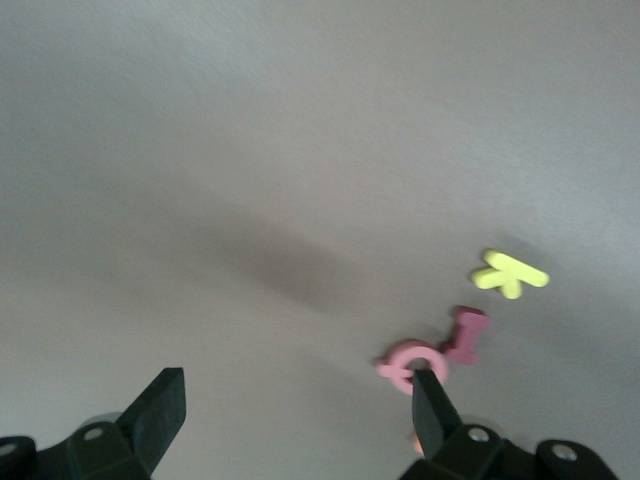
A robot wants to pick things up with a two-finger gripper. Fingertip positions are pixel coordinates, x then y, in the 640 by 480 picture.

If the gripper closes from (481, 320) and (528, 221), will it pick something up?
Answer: No

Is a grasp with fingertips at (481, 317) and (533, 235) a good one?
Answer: No

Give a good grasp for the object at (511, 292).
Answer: [[457, 254], [560, 289]]

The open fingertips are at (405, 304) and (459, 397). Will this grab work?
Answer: Yes

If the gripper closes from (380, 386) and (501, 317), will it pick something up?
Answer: Yes

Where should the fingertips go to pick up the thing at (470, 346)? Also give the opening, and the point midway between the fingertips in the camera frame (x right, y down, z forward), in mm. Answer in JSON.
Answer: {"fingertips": [[378, 383], [497, 310]], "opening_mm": 82, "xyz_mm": [66, 61, 227]}

